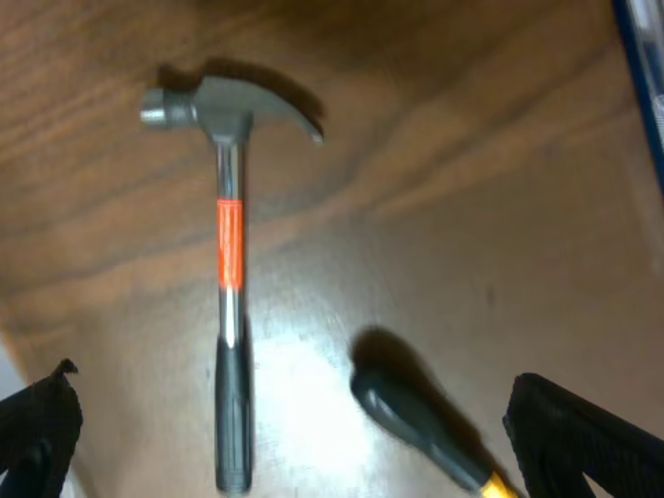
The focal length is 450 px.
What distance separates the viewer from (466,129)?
6.74 inches

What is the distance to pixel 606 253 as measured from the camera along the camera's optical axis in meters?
0.185

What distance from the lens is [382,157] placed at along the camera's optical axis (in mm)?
173

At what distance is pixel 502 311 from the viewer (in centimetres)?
19.1

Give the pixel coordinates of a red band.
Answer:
[231,277]

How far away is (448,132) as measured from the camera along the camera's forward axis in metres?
0.171

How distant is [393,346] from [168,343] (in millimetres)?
98

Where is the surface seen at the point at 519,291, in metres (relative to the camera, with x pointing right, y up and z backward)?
(0.075, -0.017, -0.188)

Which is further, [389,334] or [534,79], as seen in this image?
[389,334]

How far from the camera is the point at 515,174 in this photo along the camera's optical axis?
0.176 meters

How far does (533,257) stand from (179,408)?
16.5cm

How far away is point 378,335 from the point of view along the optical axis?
0.192 m

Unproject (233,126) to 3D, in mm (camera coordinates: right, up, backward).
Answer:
(-37, 46, -165)

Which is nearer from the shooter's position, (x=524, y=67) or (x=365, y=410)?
(x=524, y=67)

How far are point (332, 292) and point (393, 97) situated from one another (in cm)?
7.9

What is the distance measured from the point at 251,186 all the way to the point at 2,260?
0.114 m

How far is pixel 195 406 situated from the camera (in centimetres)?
20.0
